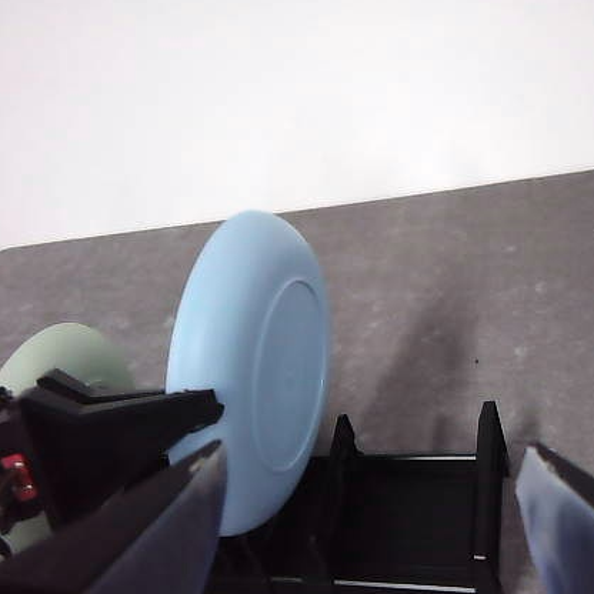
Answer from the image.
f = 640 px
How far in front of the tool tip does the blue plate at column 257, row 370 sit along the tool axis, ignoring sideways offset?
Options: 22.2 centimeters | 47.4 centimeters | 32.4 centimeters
22.2 centimeters

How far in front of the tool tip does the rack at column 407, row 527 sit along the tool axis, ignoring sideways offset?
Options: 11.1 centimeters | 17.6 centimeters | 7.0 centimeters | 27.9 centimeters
27.9 centimeters

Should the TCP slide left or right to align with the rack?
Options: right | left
right

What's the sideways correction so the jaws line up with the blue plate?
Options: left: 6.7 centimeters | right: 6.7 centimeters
left: 6.7 centimeters

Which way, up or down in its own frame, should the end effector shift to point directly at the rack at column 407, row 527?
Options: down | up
down

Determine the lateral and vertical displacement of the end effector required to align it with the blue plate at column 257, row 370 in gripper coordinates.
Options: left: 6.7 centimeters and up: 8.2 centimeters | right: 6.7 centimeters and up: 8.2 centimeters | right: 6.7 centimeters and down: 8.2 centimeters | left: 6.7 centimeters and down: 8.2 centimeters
left: 6.7 centimeters and down: 8.2 centimeters

